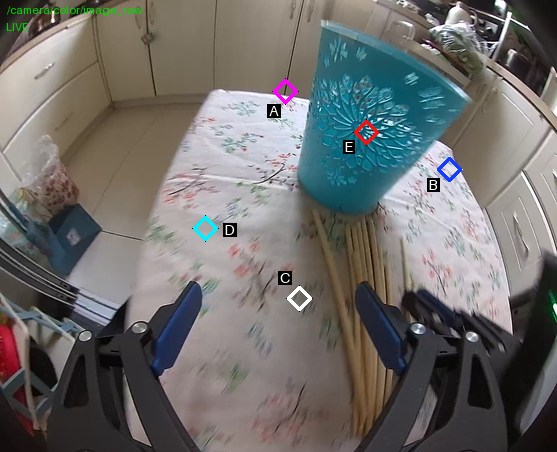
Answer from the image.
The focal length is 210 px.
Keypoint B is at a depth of 0.301 m.
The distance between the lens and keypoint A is 0.918 m.
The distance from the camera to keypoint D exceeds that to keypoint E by 0.053 m.
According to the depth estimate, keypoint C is 0.160 m from the camera.
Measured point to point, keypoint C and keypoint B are 0.380 m apart.
